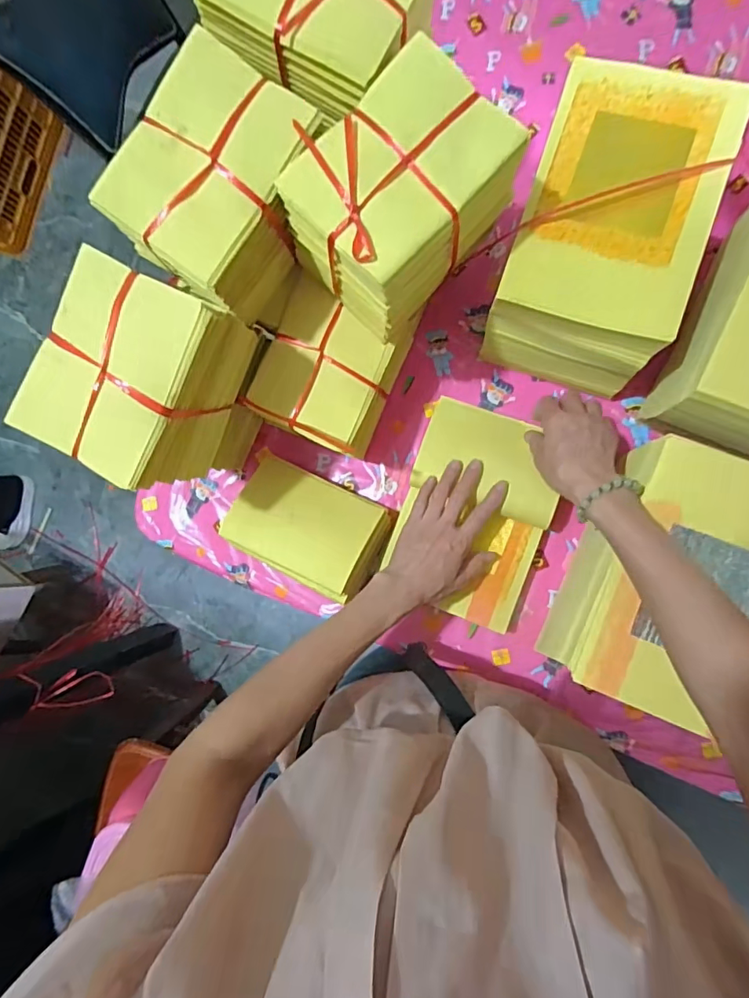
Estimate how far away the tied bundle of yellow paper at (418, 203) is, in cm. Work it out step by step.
Edge pixels: (485, 97), (318, 278)
Real span ≈ 21.1 cm
Span in pixels = √((485 - 318)² + (278 - 97)²) = 246 px
Focal length ≈ 500 px
Depth = focal length · real span / span in pixels = 500 · 21.1 / 246 = 42.9 cm
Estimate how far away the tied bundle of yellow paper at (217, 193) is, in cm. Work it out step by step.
Edge pixels: (286, 88), (172, 273)
Real span ≈ 19.4 cm
Span in pixels = √((286 - 172)² + (273 - 88)²) = 217 px
Depth = focal length · real span / span in pixels = 500 · 19.4 / 217 = 44.7 cm
